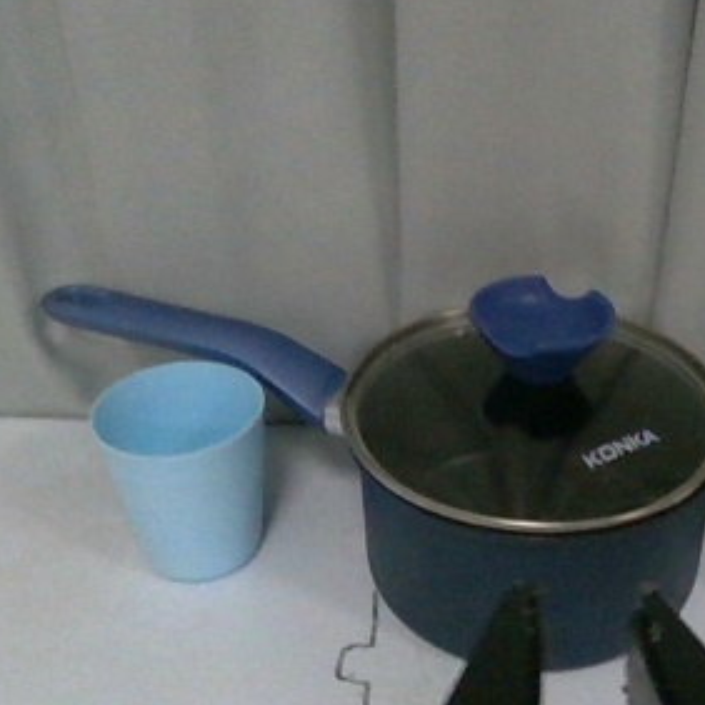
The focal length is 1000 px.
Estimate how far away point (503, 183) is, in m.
0.460
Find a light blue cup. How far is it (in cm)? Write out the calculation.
Pixel: (198, 528)
Endpoints: (177, 363), (177, 578)
Apparent size = 578 - 363 = 215 px
Real size ≈ 10.2 cm
Distance from the camera = focal length · real size / apparent size = 1000 · 10.2 / 215 = 47.4 cm
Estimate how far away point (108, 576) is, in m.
0.480
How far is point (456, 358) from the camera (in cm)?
46.7
